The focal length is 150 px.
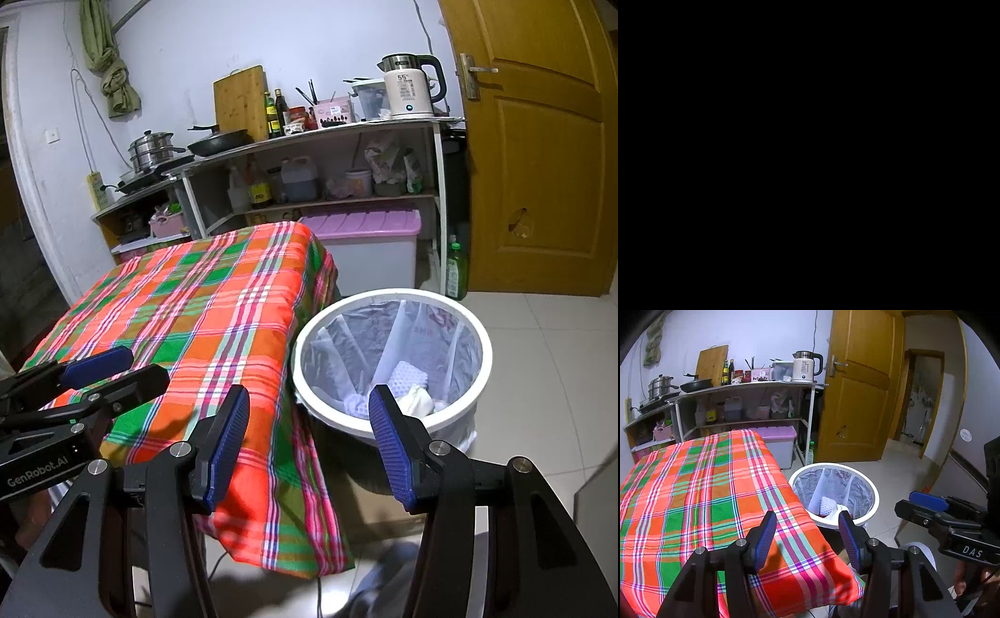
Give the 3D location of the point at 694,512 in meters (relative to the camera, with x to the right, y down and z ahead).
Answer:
(-0.210, 0.084, 0.195)

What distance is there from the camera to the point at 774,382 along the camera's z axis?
82.1 cm

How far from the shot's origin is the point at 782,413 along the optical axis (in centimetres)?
122.1

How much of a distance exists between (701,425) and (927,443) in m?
3.065

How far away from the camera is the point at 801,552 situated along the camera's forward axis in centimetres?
17.5

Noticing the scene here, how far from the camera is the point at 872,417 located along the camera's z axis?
1292 millimetres

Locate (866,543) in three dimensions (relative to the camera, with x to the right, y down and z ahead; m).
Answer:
(0.033, 0.046, 0.072)

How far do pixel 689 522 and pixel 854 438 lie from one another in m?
1.393

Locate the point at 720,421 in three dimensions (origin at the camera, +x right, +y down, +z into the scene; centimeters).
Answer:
(-80.5, -40.2, 111.0)

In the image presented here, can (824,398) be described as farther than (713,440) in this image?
Yes

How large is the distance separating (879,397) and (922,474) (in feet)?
3.837

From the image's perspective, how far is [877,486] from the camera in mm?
1191

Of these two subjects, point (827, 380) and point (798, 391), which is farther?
point (798, 391)

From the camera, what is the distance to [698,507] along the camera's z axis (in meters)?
0.209

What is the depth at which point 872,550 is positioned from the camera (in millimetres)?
65

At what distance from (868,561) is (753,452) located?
0.404 meters

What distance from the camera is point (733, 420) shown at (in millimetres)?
1127

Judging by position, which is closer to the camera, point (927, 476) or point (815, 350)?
point (815, 350)

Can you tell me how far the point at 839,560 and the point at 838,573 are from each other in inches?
0.92

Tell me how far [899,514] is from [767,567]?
6.62 inches

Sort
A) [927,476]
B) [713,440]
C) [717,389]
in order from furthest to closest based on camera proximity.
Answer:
[927,476] > [717,389] > [713,440]

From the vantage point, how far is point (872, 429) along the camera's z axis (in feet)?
4.475

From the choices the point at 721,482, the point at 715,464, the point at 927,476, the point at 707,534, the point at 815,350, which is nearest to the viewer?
the point at 707,534
